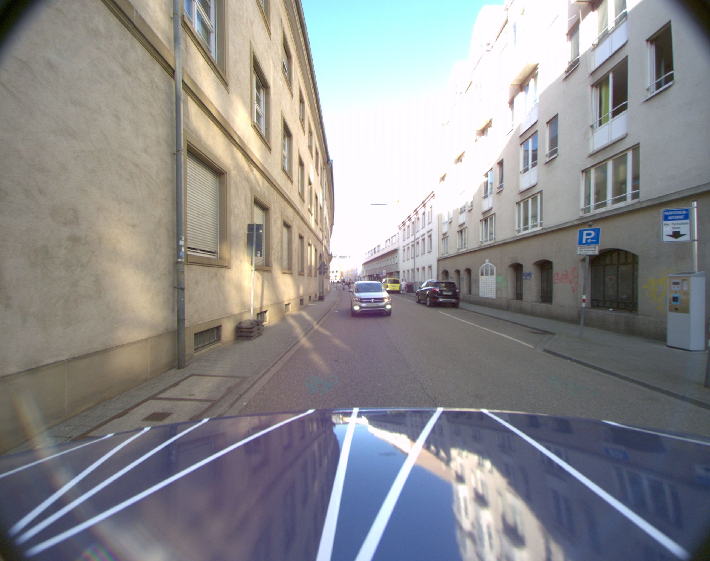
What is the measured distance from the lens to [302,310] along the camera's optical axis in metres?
13.6

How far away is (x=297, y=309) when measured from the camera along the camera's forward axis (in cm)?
1266

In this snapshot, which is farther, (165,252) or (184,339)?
(184,339)

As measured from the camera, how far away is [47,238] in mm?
2534

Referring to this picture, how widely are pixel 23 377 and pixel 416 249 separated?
30094 millimetres

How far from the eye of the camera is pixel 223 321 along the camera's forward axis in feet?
18.9

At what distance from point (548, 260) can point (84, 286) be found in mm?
12765

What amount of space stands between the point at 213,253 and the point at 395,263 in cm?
3568

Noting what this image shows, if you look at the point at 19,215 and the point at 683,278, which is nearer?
the point at 19,215

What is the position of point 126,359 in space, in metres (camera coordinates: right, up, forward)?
(-3.10, -1.03, 3.36)

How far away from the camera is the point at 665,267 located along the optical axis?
233 inches

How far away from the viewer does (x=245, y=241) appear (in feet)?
21.3

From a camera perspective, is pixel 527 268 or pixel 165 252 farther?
pixel 527 268

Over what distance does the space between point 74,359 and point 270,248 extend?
6.35 meters

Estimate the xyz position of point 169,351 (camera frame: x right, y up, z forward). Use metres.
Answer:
(-3.08, -1.13, 4.11)

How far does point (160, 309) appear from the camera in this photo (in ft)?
13.0

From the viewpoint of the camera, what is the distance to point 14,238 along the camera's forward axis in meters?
2.29

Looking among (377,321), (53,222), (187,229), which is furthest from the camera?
(377,321)

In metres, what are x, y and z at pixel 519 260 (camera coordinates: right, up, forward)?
(7.53, 1.04, 11.53)

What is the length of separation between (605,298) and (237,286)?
1112 centimetres

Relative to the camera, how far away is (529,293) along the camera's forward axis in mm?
10813

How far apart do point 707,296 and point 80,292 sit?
35.9ft

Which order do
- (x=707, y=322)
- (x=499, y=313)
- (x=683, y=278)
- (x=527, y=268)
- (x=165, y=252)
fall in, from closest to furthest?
(x=165, y=252) < (x=707, y=322) < (x=683, y=278) < (x=527, y=268) < (x=499, y=313)
